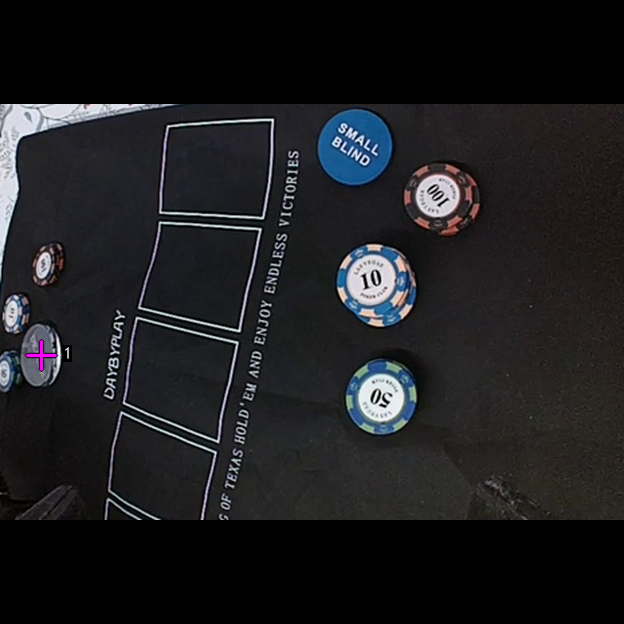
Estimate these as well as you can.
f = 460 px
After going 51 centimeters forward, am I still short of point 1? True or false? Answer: False
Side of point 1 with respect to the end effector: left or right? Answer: Left
